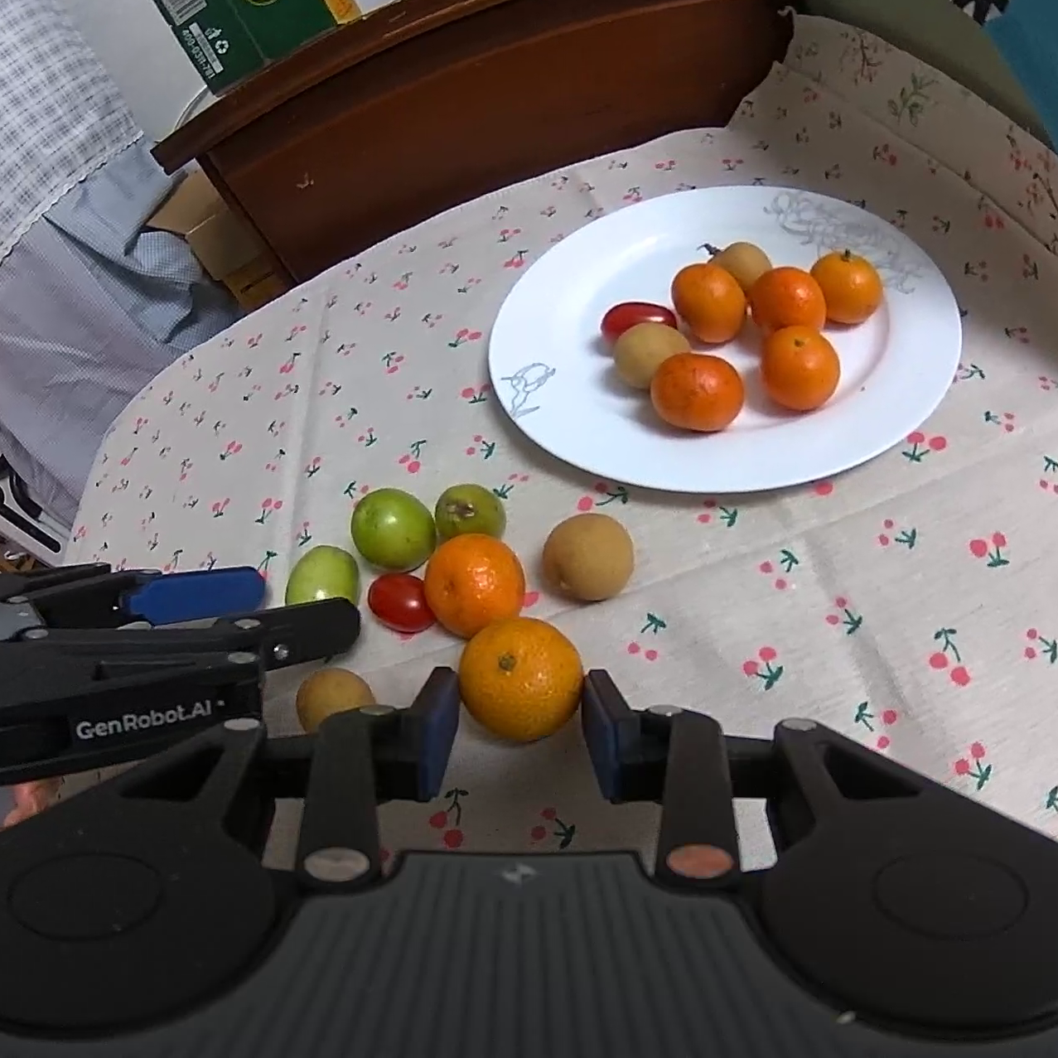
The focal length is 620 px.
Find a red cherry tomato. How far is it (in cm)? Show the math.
Pixel: (398, 603)
Edge pixels: (389, 573), (408, 633)
Span in pixels = sqrt((408 - 389)^2 + (633 - 573)^2) = 63 px
True span ≈ 2.2 cm
Distance from the camera = focal length * true span / span in pixels = 620 * 2.2 / 63 = 21.7 cm
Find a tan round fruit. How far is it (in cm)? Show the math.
Pixel: (587, 551)
Edge pixels: (542, 557), (634, 557)
Span in pixels = 634 - 542 = 92 px
True span ≈ 2.8 cm
Distance from the camera = focal length * true span / span in pixels = 620 * 2.8 / 92 = 18.9 cm
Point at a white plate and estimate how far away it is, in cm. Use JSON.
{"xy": [550, 364], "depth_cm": 25.3}
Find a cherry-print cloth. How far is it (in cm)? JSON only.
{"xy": [978, 600], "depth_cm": 14.4}
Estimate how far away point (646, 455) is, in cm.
20.7
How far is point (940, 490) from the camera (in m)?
0.166
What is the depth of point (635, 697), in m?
0.173
